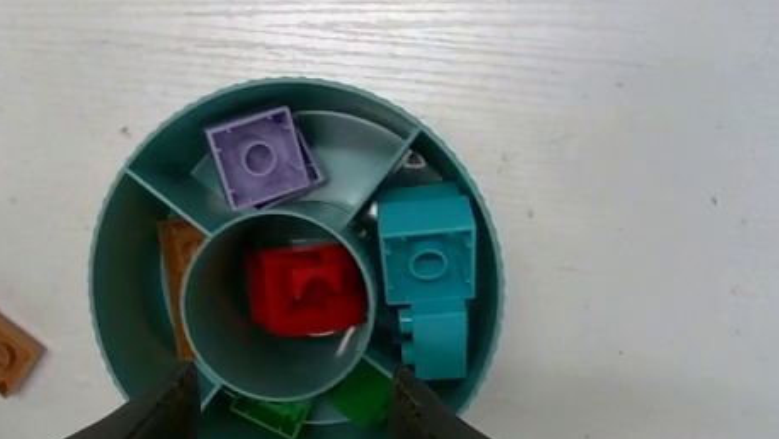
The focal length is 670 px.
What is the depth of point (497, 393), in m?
0.329
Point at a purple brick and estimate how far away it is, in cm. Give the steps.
Position in the image: (257, 155)
Edge pixels: (245, 117), (271, 198)
Span in pixels = √((271 - 245)² + (198 - 117)²) = 85 px
Physical span ≈ 3.1 cm
Distance from the camera = focal length · physical span / span in pixels = 670 · 3.1 / 85 = 24.4 cm
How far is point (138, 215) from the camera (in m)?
0.265
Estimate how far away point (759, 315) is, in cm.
30.8
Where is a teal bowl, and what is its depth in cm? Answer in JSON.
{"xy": [366, 143], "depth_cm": 28.9}
